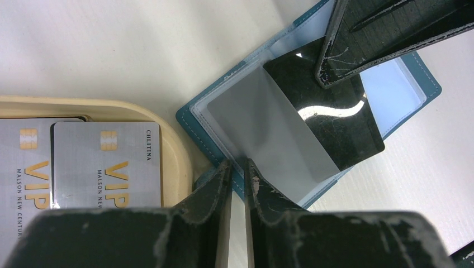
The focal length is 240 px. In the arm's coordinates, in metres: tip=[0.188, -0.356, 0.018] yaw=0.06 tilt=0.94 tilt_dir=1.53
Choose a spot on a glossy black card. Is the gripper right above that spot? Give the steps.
Glossy black card: at (333, 109)
Going straight down, the gripper lands at: (236, 164)
Gap right in the picture ≈ 0.061 m
Gap up in the picture ≈ 0.035 m
Picture right, in the arm's axes = (cos(yaw), sin(yaw)) = (cos(0.06), sin(0.06)) = (0.998, 0.060)
Picture up, in the arm's axes = (-sin(yaw), cos(yaw)) = (-0.060, 0.998)
Move = gap right × picture right + gap up × picture up = 0.061 × (0.998, 0.060) + 0.035 × (-0.060, 0.998) = (0.059, 0.039) m
Target = tip + move = (0.188, -0.356) + (0.059, 0.039) = (0.247, -0.317) m
Length of the move = √(0.059² + 0.039²) = 0.071 m
Lined up (within 0.02 m)? 0.071 ≥ 0.02, so no
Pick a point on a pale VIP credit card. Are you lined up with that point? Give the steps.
Pale VIP credit card: at (105, 161)
Going straight down, the gripper lands at: (236, 164)
Gap right in the picture ≈ -0.074 m
Gap up in the picture ≈ 0.003 m
Picture right, in the arm's axes = (cos(yaw), sin(yaw)) = (cos(0.06), sin(0.06)) = (0.998, 0.060)
Picture up, in the arm's axes = (-sin(yaw), cos(yaw)) = (-0.060, 0.998)
Move = gap right × picture right + gap up × picture up = -0.074 × (0.998, 0.060) + 0.003 × (-0.060, 0.998) = (-0.074, -0.001) m
Target = tip + move = (0.188, -0.356) + (-0.074, -0.001) = (0.114, -0.357) m
Length of the move = √((-0.074)² + (-0.001)²) = 0.074 m
Lined up (within 0.02 m)? 0.074 ≥ 0.02, so no
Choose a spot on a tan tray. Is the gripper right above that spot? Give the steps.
Tan tray: at (103, 110)
Going straight down, the gripper lands at: (236, 164)
Gap right in the picture ≈ -0.071 m
Gap up in the picture ≈ 0.030 m
Picture right, in the arm's axes = (cos(yaw), sin(yaw)) = (cos(0.06), sin(0.06)) = (0.998, 0.060)
Picture up, in the arm's axes = (-sin(yaw), cos(yaw)) = (-0.060, 0.998)
Move = gap right × picture right + gap up × picture up = -0.071 × (0.998, 0.060) + 0.030 × (-0.060, 0.998) = (-0.073, 0.026) m
Target = tip + move = (0.188, -0.356) + (-0.073, 0.026) = (0.115, -0.330) m
Length of the move = √((-0.073)² + 0.026²) = 0.077 m
Lined up (within 0.02 m)? 0.077 ≥ 0.02, so no
